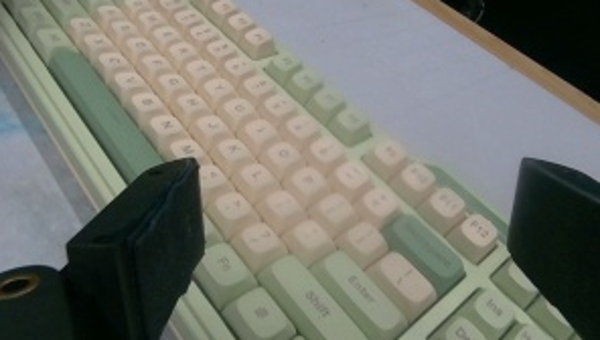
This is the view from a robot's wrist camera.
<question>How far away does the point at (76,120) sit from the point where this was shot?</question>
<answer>Its depth is about 21.2cm.</answer>
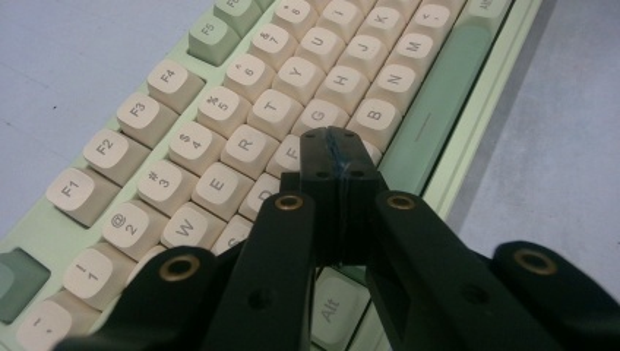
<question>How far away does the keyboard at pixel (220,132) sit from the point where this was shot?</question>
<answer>Its depth is about 12.7cm.</answer>
